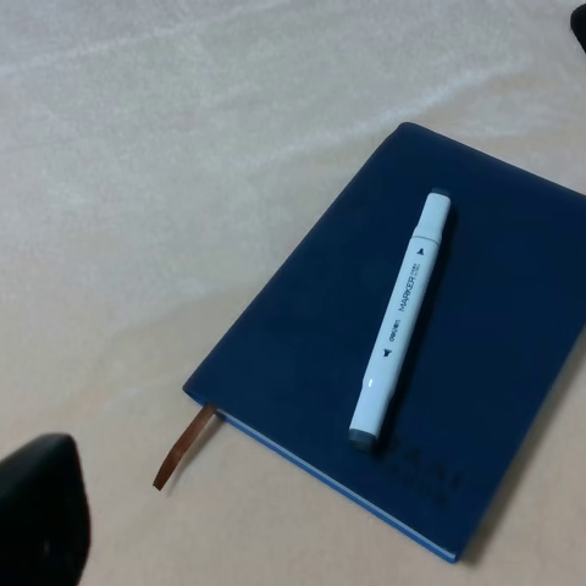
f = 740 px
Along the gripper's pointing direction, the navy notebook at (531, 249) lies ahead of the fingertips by 272 mm.
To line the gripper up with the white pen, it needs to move 8 mm right.
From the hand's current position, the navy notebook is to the right.
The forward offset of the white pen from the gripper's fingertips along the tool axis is 205 mm.
